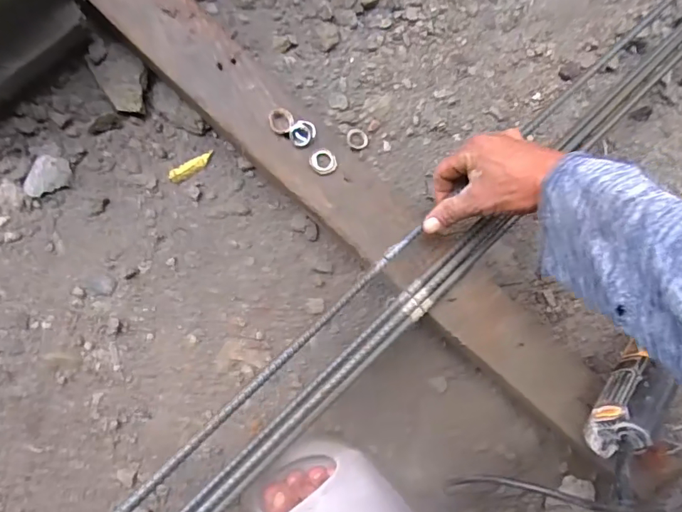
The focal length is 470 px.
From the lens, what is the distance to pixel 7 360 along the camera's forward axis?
49.9 cm

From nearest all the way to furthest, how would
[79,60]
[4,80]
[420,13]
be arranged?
[4,80]
[79,60]
[420,13]

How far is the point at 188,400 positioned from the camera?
51.7 cm

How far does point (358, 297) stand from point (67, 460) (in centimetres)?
35.1

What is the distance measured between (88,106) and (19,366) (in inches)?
11.46

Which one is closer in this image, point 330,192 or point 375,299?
point 330,192

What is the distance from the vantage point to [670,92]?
628mm

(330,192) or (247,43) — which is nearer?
(330,192)

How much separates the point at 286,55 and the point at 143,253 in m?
0.29

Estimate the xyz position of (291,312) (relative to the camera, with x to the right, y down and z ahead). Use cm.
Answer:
(-5.7, 6.5, 54.7)

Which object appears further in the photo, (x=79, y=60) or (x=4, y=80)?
(x=79, y=60)

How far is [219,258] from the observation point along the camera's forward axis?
53.7 cm

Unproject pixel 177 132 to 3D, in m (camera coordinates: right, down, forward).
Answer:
(-0.190, -0.144, 0.550)

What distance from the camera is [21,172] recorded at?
516mm

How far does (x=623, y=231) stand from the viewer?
336 mm

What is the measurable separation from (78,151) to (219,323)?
0.25 metres

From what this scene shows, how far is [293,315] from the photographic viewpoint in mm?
546

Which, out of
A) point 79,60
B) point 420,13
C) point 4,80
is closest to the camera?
point 4,80

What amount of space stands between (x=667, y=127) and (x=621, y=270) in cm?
41.7

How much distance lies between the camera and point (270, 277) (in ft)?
1.79

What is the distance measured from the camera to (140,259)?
52.9 centimetres

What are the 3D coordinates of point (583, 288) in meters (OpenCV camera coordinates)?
(0.198, 0.027, 0.386)

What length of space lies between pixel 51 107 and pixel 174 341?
29.0 centimetres
